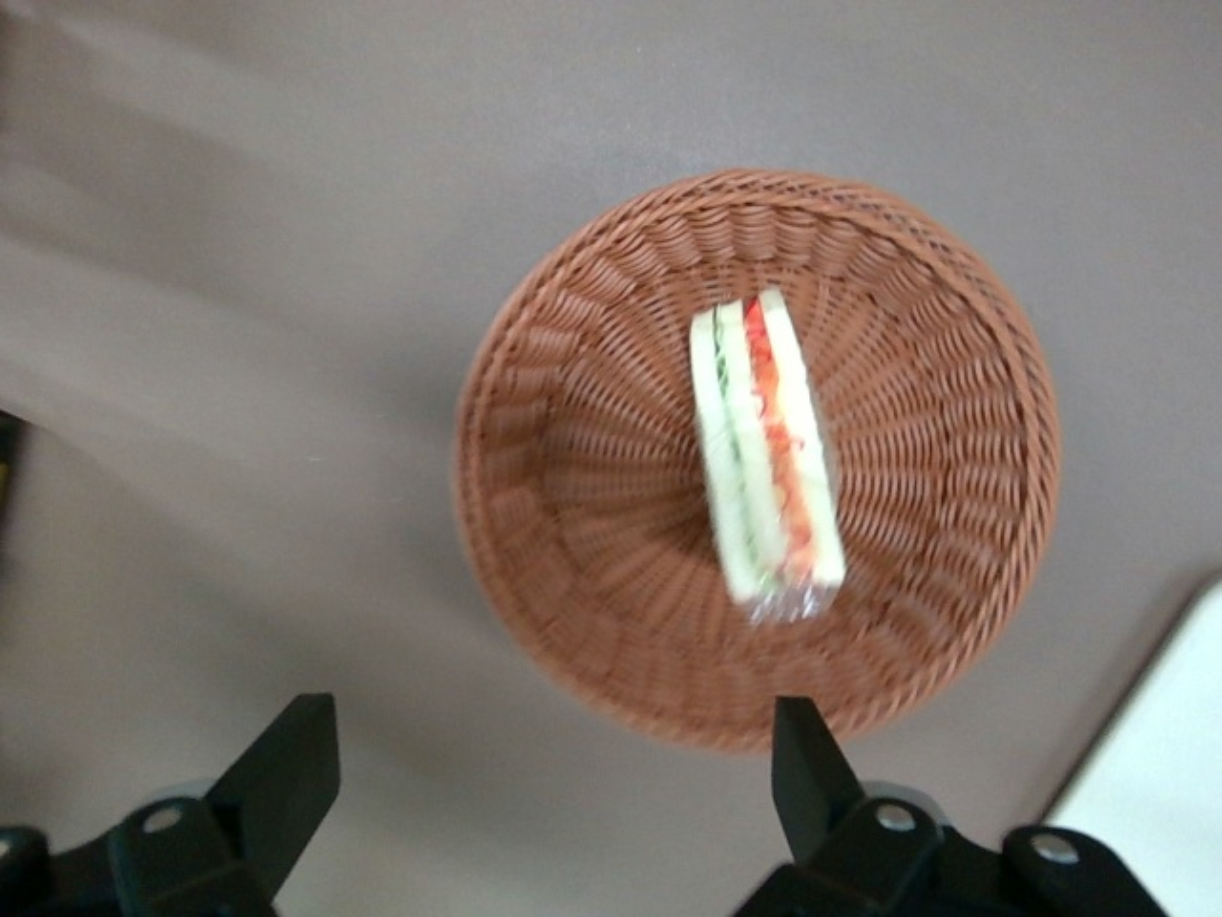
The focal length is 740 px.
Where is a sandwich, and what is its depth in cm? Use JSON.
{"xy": [764, 459], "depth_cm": 31.4}
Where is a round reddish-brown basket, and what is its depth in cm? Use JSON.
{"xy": [556, 516], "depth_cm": 41.6}
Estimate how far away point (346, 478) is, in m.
0.43
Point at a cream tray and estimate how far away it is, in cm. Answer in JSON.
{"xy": [1169, 765], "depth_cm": 43.2}
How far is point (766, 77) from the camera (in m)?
0.37
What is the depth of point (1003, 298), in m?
0.33
